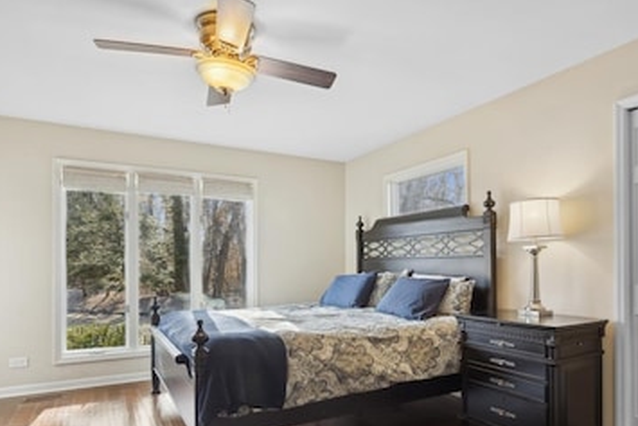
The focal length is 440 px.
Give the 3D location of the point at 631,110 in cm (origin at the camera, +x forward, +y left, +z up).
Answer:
(277, -199, 63)

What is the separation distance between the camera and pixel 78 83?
3.67 meters

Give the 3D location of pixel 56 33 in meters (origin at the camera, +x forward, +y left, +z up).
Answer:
(2.92, 1.52, 1.02)

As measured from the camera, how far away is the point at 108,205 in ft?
15.8

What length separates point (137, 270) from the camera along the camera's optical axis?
4808 mm

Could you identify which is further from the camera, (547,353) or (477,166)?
(477,166)

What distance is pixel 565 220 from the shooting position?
3.04 metres

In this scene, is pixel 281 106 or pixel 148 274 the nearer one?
pixel 281 106

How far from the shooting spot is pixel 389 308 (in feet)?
12.2

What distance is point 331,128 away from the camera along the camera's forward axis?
467 cm

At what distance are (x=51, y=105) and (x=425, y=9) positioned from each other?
129 inches

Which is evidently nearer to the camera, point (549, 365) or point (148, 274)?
point (549, 365)

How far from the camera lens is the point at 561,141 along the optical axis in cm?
315

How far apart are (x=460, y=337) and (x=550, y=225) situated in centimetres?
100

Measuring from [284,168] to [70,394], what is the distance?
330 centimetres

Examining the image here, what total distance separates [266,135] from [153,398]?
9.28 ft

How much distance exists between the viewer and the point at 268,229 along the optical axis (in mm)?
5483

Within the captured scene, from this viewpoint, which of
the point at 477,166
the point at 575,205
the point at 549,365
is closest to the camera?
the point at 549,365

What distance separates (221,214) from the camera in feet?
17.5

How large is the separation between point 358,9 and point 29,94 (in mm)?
2848

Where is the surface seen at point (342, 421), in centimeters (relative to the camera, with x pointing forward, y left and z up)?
(330, -20, -165)

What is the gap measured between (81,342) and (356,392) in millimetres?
3187

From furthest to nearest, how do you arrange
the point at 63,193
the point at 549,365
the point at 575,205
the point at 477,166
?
the point at 63,193 > the point at 477,166 > the point at 575,205 > the point at 549,365
